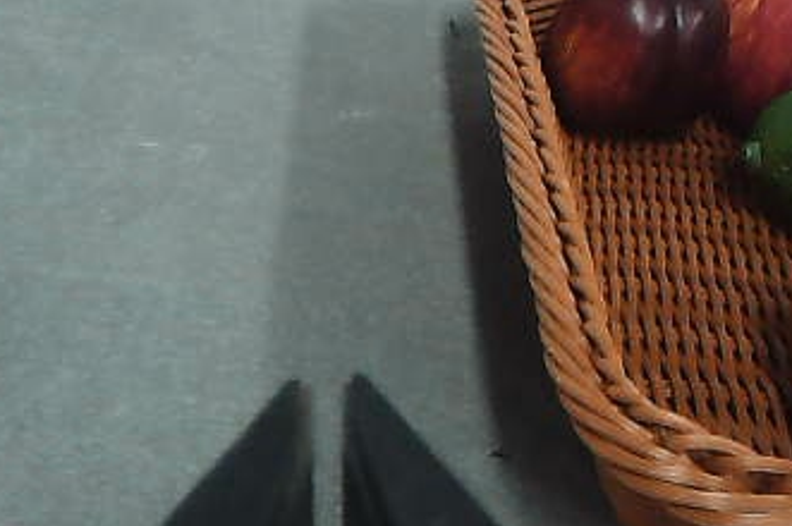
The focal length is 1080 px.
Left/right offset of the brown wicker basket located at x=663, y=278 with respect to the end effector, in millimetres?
101 millimetres right
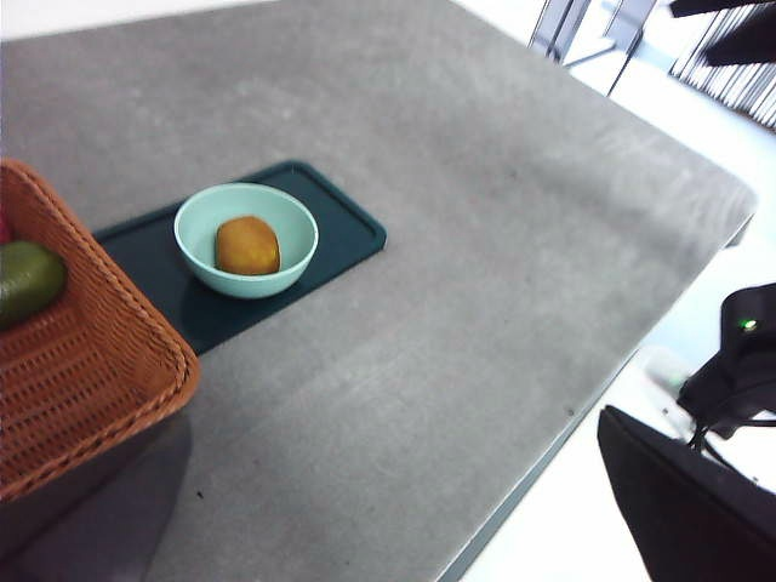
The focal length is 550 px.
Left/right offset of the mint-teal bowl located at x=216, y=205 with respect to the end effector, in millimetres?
170 millimetres left
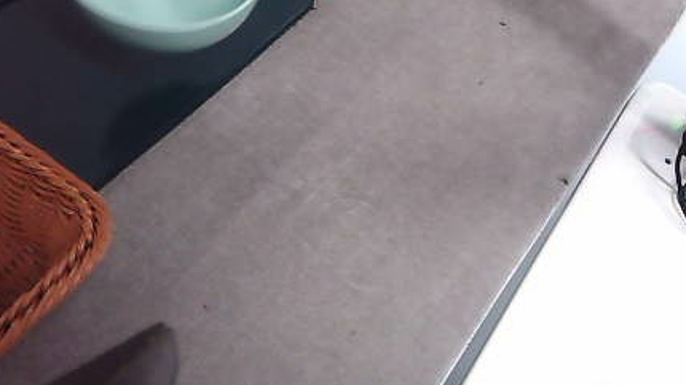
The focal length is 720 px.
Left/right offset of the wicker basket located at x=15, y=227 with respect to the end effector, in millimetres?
252 millimetres left
